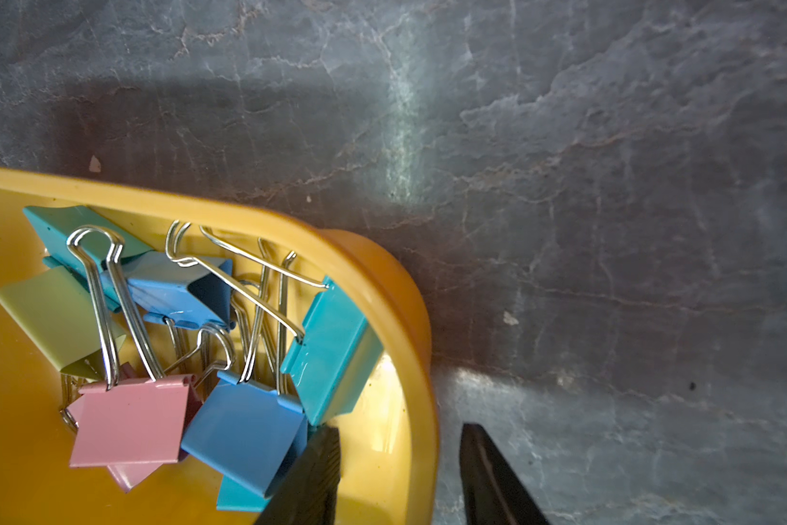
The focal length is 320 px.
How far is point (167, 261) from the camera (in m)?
0.142
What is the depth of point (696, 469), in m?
0.116
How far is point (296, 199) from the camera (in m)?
0.143
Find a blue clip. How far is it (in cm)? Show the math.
Location: (329, 364)
Edges: (302, 342), (369, 375)
Size in the image = √((369 - 302)² + (375 - 342)²) = 75 px
Actual size ≈ 2.9 cm
Depth = focal length × actual size / size in the image = 320 × 2.9 / 75 = 12.4 cm
